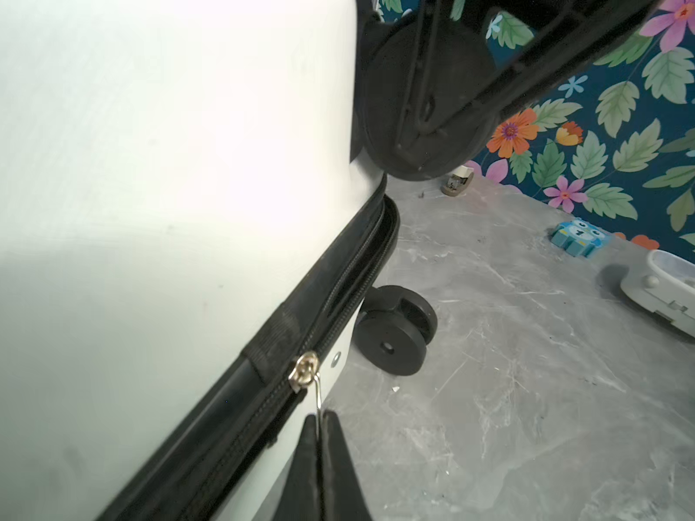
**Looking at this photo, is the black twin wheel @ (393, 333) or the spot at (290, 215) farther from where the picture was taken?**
the black twin wheel @ (393, 333)

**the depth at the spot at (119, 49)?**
approximately 43 millimeters

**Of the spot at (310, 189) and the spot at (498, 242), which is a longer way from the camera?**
the spot at (498, 242)

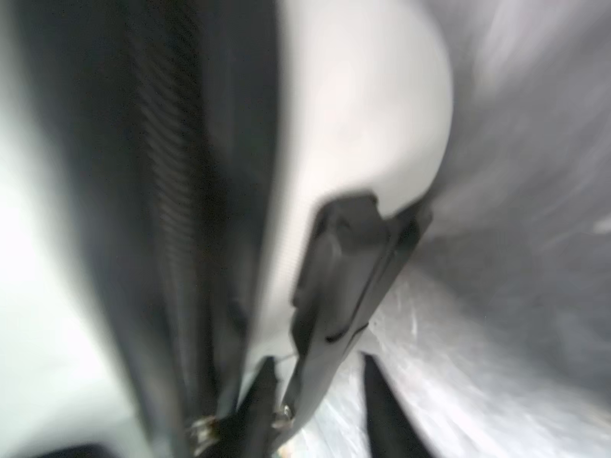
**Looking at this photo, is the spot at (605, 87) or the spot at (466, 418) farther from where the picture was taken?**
the spot at (466, 418)

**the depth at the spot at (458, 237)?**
approximately 113 millimeters

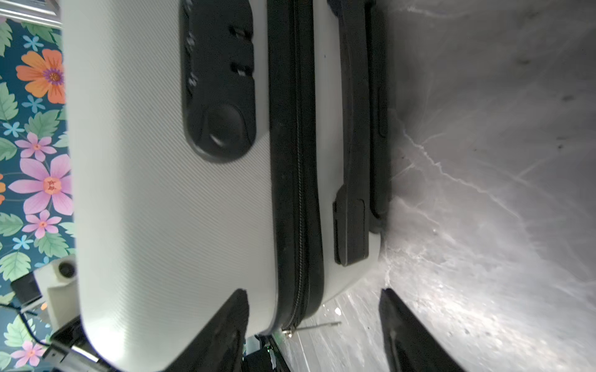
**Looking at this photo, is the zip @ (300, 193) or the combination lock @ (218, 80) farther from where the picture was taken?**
the zip

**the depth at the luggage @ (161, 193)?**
approximately 101 millimeters

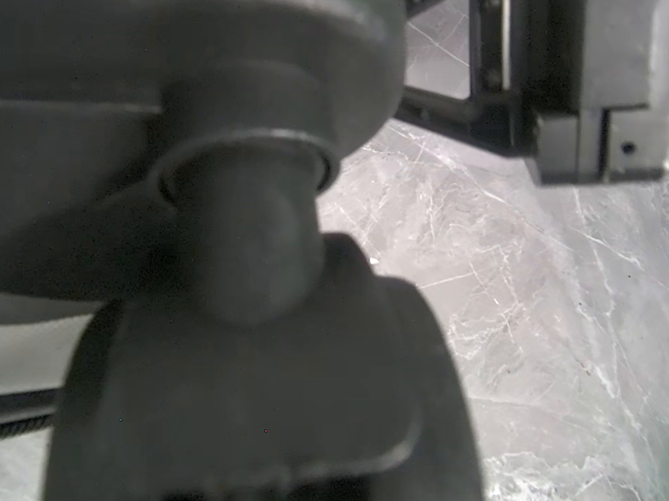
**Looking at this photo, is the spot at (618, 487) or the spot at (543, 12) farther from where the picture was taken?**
the spot at (618, 487)

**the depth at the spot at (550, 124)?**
approximately 120 millimeters

